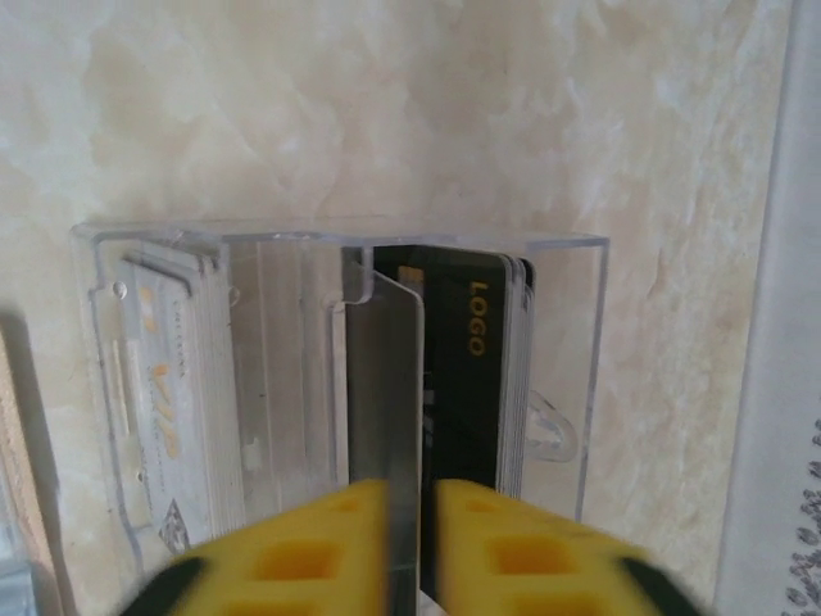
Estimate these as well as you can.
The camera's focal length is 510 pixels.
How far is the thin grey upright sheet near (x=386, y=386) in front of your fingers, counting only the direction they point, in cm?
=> 2.4 centimeters more.
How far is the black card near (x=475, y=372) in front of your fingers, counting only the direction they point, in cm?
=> 1.9 centimeters more.
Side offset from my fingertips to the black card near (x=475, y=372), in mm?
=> Something like 13 millimeters right.
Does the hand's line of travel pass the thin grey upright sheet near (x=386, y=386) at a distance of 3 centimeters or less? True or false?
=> true
